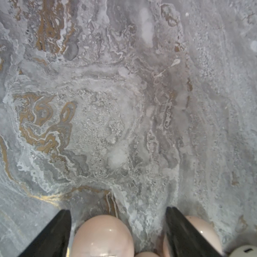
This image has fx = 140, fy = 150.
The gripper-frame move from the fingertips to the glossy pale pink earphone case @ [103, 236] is 1.1 centimetres left, 2.9 centimetres down and 0.2 centimetres forward.
